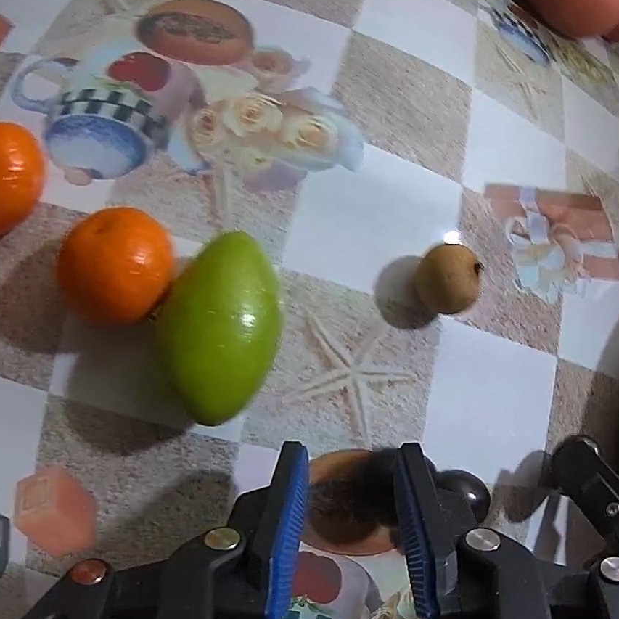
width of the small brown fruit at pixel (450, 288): 2.6 cm
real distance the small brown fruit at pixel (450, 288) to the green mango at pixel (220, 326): 8.0 cm
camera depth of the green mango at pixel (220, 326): 10.9 cm
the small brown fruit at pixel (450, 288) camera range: 15.0 cm
